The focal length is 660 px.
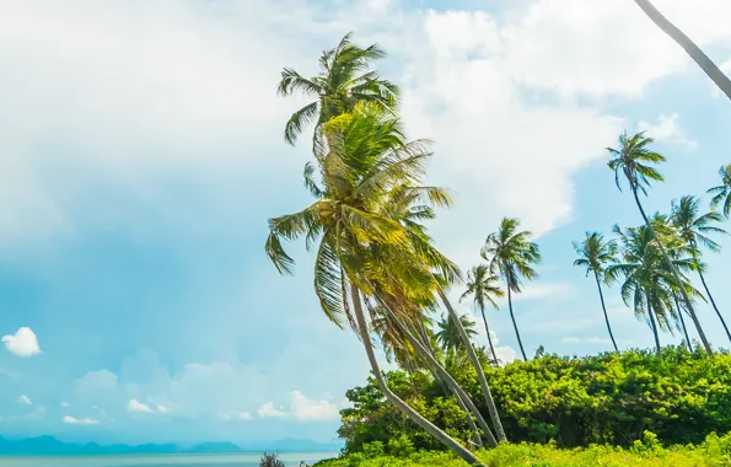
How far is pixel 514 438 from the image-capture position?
78.9 ft

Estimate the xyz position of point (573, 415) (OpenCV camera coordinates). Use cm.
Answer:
(684, 609, 2321)

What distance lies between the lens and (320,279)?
55.2ft

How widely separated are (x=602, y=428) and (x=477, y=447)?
4186 mm

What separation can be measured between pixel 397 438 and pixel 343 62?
1382 centimetres

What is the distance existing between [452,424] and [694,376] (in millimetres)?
8217

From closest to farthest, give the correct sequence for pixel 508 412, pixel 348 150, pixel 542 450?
pixel 348 150
pixel 542 450
pixel 508 412

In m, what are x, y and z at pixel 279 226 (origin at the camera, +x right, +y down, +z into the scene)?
(-2.39, -0.21, 17.53)

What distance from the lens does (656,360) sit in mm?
24858

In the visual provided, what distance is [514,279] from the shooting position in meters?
49.3

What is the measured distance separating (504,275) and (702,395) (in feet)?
90.0

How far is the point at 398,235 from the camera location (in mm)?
15804

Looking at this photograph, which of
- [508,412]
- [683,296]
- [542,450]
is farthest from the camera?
[683,296]

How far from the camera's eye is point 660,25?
43.4 ft

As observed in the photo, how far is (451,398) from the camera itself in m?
25.3

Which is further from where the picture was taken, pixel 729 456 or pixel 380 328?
pixel 380 328

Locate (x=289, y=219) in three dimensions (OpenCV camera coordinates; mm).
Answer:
(-2093, -397, 17276)

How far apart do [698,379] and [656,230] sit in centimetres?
2389

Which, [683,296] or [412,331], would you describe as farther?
[683,296]

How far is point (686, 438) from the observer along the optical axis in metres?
22.1

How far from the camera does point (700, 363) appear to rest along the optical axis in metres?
24.1

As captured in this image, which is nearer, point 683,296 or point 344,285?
point 344,285

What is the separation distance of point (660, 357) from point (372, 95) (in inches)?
582
